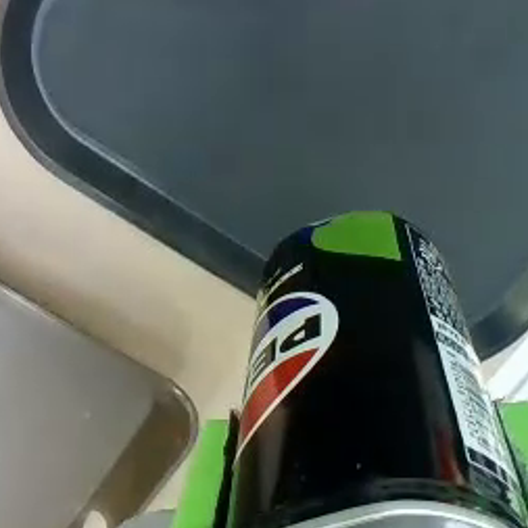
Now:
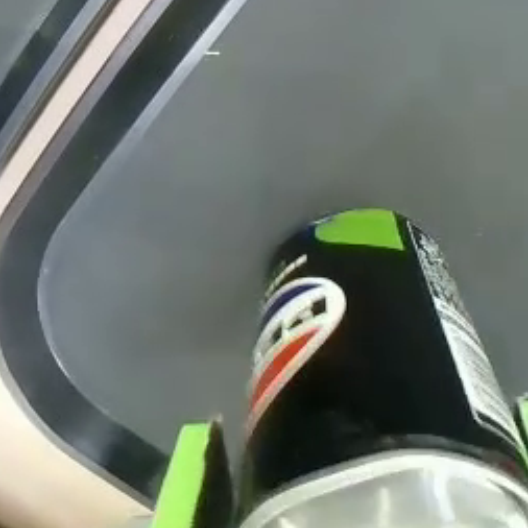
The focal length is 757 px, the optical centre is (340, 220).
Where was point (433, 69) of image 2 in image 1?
out of view
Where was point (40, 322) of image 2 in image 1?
[34, 71]
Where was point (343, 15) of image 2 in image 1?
out of view
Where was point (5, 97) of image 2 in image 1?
out of view
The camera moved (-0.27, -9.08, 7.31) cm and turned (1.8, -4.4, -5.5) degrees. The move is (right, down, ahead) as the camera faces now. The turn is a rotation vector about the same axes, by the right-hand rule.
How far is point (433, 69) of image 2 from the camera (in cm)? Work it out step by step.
Same point in image 1: out of view, so can't triangulate
Estimated depth ≈ 19.5 cm
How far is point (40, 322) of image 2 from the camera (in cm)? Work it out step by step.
Same point in image 1: (34, 71)
Lens distortion: too large to triangulate
Estimated depth ≈ 21.6 cm
